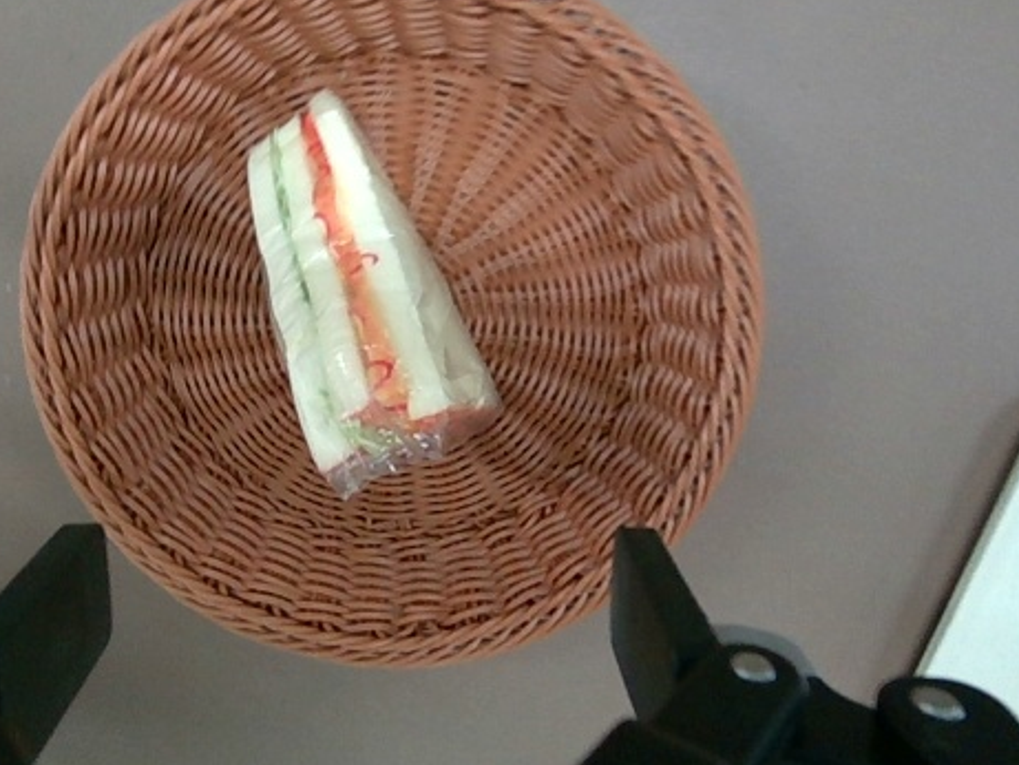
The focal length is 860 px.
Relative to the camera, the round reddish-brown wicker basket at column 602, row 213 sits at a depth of 370 millimeters.
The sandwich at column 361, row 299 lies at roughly 285 millimeters from the camera.
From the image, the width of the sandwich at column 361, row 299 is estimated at 58 millimeters.
